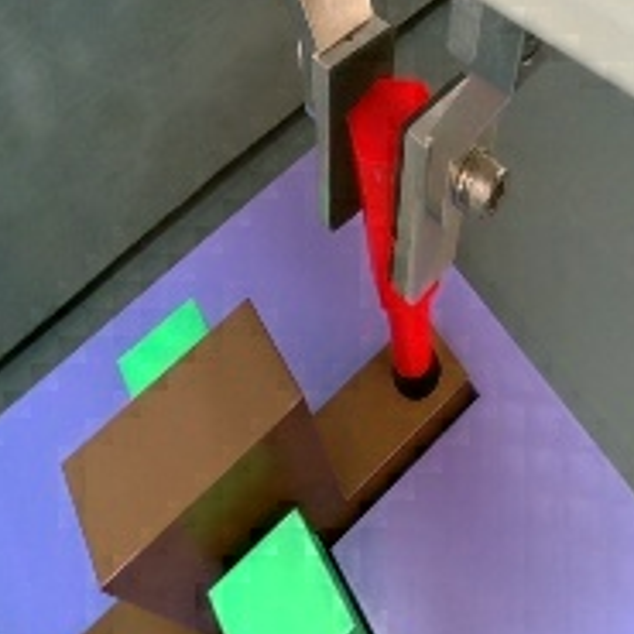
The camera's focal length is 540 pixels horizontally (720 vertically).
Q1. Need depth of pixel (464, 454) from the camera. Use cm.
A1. 20.4

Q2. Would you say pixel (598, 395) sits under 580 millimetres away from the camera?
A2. Yes.

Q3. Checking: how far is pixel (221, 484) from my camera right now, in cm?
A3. 13.5

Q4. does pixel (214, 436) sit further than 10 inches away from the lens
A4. No.

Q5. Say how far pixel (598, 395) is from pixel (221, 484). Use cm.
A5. 20.2

